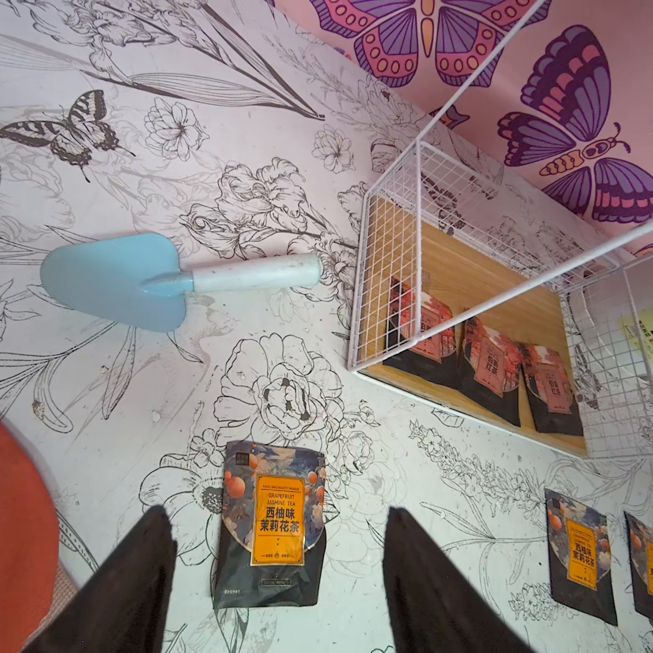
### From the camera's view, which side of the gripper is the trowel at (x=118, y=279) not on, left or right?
right

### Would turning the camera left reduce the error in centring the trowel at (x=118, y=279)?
yes

